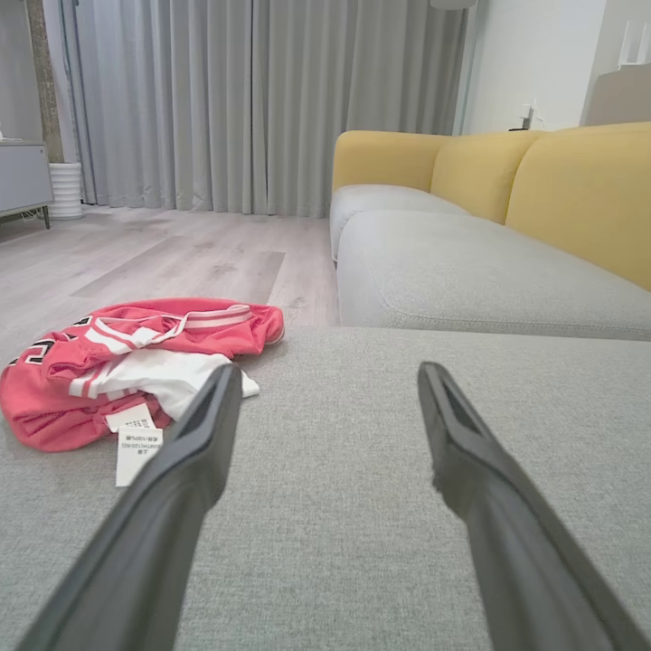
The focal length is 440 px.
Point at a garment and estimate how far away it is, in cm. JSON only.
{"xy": [137, 353], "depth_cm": 30.4}
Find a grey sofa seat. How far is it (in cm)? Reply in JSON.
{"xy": [439, 272], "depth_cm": 79.2}
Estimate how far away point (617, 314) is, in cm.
69.1
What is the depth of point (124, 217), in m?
3.199
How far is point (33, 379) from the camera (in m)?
0.299
